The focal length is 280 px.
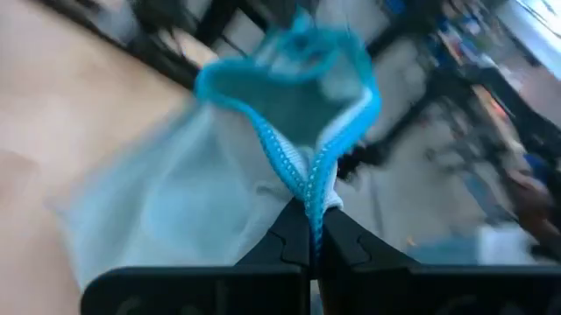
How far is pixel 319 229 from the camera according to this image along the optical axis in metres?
0.083

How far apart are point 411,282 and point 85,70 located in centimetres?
62.0

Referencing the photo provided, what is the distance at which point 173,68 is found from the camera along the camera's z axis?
613 mm

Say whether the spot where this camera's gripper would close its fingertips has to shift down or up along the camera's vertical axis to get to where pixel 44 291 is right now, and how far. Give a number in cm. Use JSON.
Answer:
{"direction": "down", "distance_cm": 13.5}

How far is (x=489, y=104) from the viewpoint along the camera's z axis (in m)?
2.663

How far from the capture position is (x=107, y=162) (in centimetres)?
44.7

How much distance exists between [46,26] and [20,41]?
0.193 ft

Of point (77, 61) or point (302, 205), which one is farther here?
point (77, 61)

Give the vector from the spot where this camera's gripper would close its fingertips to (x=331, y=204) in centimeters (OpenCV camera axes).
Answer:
(0.6, -0.5, -1.7)

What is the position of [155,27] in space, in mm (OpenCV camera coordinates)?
(-261, -273, 577)

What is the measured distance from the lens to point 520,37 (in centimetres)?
251.0

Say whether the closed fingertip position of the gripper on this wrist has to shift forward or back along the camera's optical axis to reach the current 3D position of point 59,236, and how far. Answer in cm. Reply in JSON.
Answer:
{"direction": "forward", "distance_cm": 25.2}

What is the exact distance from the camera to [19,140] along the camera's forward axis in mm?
388

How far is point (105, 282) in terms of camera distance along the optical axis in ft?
0.115

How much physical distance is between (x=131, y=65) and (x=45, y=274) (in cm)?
40.8

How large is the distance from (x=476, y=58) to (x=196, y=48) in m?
2.965

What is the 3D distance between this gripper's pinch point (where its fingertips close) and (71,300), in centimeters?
38.1

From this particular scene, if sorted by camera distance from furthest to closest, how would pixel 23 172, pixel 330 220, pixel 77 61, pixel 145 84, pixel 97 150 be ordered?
pixel 145 84 → pixel 77 61 → pixel 97 150 → pixel 23 172 → pixel 330 220

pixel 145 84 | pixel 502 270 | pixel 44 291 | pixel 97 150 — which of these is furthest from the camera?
pixel 145 84

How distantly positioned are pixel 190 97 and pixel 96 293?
2.103ft

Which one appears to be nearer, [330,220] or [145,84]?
[330,220]

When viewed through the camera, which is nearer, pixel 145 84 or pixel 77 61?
pixel 77 61

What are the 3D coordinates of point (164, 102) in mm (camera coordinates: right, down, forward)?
(-242, -118, 578)

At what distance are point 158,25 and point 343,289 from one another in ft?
2.133

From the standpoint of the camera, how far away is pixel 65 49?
0.498 m

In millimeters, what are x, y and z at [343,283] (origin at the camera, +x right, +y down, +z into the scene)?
(14, 28, 65)

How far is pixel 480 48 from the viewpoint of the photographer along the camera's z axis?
2.678 metres
